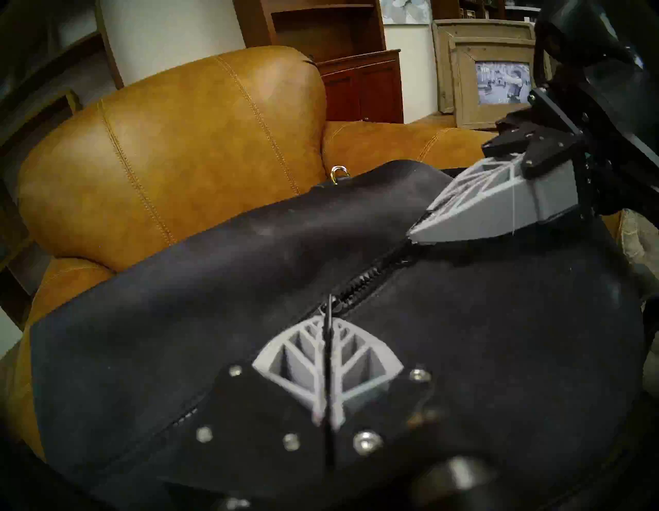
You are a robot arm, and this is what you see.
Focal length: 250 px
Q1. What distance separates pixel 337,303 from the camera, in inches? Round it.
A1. 5 inches.

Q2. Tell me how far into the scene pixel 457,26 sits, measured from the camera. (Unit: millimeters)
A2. 662 millimeters.

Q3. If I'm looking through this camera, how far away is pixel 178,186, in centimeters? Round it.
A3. 45 centimeters.

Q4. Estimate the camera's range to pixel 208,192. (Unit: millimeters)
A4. 476 millimeters.

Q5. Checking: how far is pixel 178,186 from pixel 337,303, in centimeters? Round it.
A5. 46 centimeters.

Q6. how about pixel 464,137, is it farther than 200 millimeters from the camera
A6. Yes.

